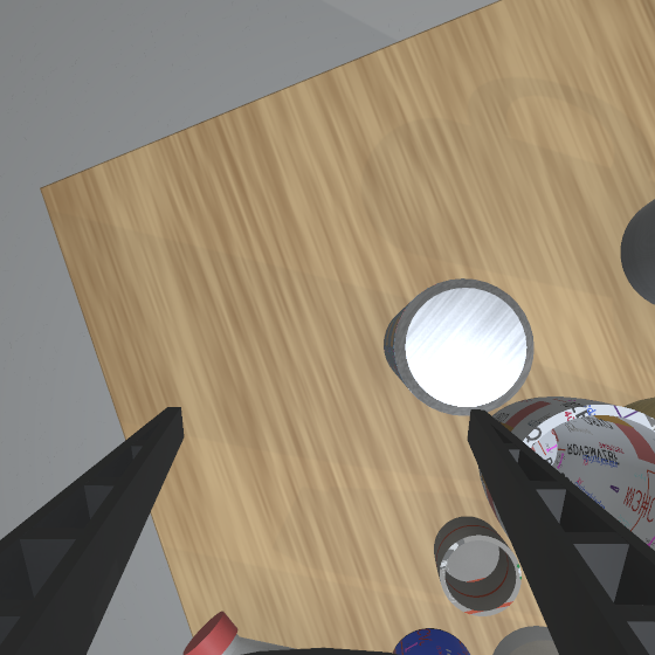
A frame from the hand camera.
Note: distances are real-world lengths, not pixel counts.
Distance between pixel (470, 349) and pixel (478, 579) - 8 inches
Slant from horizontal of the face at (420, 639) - 90 degrees
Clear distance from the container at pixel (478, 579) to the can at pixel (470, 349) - 3 inches
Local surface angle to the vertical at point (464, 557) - 90 degrees
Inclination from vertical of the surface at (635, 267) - 5 degrees
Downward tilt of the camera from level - 85 degrees
